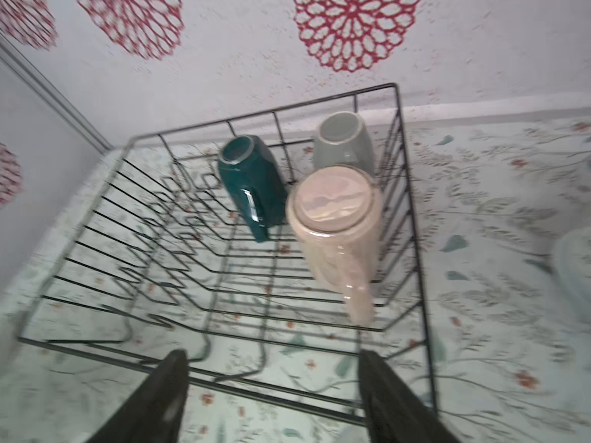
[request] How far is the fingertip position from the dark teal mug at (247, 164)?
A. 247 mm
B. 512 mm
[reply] A.
